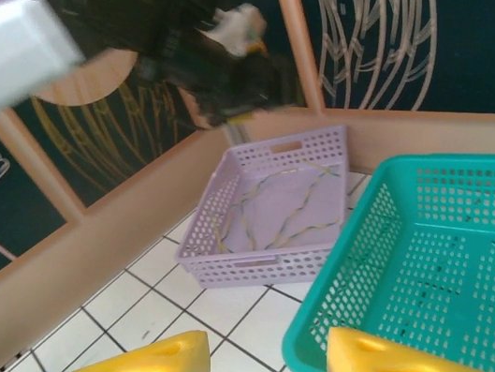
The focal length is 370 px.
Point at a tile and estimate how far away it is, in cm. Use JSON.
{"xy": [152, 313], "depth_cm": 59.8}
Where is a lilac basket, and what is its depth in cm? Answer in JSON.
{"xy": [265, 227], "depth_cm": 66.9}
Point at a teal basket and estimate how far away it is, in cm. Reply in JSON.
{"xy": [442, 266], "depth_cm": 48.4}
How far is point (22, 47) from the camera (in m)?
0.257
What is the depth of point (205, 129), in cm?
88.5
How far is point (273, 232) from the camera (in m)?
0.649
